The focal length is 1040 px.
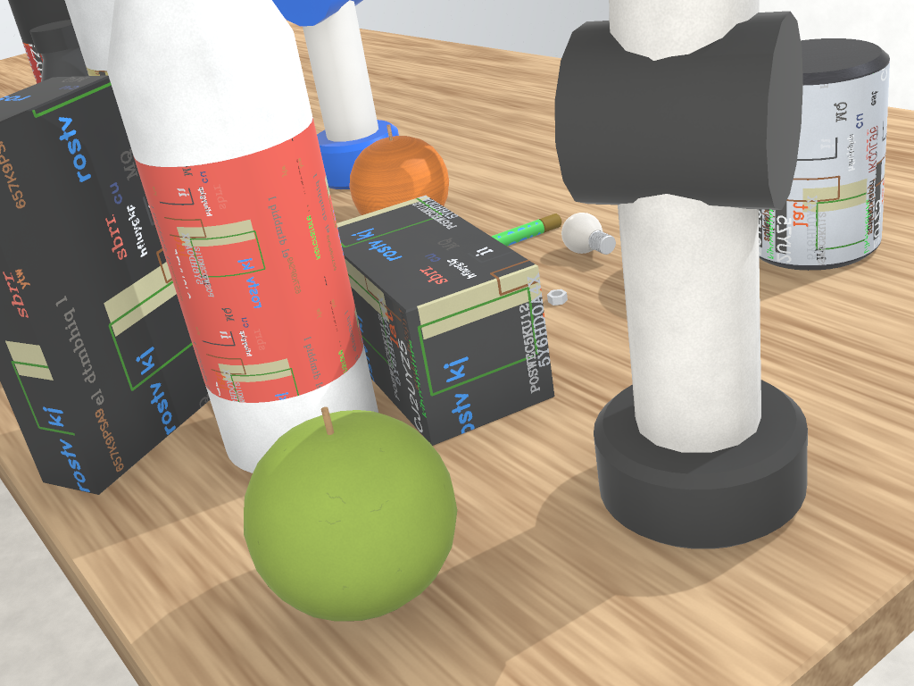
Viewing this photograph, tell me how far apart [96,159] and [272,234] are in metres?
0.102

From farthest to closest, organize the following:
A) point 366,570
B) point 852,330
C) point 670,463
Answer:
point 852,330 > point 670,463 > point 366,570

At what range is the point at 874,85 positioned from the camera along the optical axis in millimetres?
525

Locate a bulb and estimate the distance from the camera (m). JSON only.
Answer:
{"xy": [586, 235], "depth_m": 0.620}

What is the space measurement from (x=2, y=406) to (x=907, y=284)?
0.495 meters

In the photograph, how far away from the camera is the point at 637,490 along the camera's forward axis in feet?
1.269

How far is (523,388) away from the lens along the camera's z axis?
19.25 inches

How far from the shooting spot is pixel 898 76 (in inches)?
132.04

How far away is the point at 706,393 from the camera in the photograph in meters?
0.373

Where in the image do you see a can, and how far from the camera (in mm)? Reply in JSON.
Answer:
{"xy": [835, 161], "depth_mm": 538}

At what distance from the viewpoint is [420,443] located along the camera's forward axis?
1.228 ft

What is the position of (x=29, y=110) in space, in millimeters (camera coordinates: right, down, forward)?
(-177, -97, 431)

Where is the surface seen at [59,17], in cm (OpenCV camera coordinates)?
(-25.6, -20.9, 66.9)

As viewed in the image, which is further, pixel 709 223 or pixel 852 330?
pixel 852 330

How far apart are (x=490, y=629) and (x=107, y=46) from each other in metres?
0.381

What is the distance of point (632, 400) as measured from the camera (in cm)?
42.3

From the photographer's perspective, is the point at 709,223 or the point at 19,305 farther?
the point at 19,305

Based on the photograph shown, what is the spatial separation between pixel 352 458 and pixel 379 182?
35.2 cm

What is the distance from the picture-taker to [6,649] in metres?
1.831
